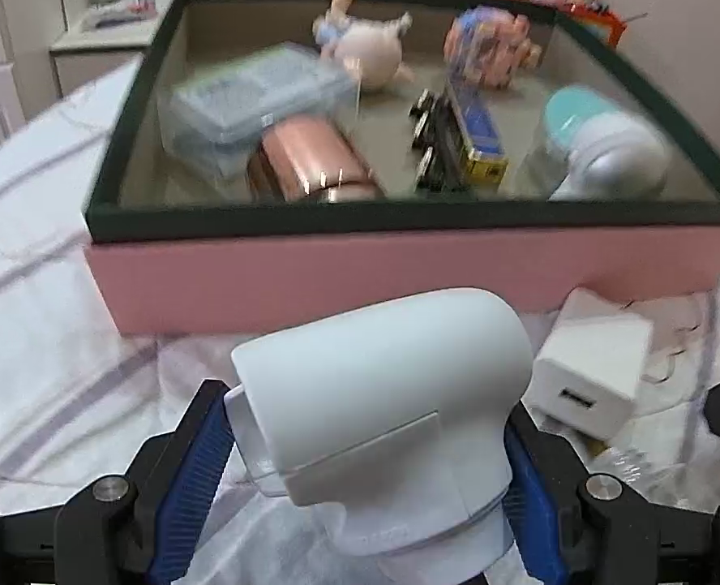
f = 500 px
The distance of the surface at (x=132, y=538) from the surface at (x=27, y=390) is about 0.11 metres.
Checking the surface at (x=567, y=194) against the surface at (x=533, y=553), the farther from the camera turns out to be the surface at (x=567, y=194).
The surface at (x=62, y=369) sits 0.15 metres from the camera.
